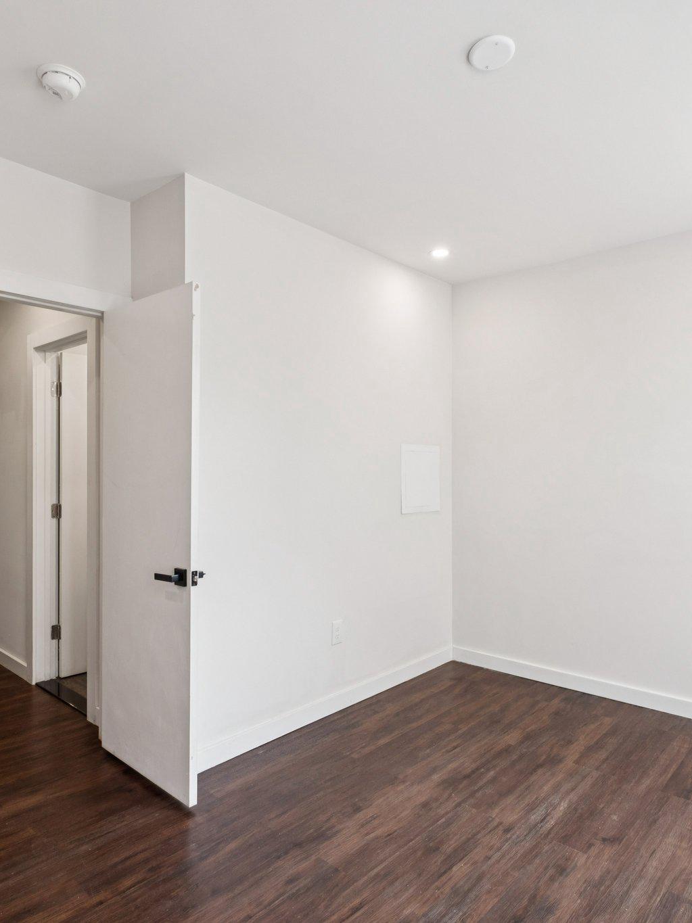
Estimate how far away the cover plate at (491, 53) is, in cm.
169.9
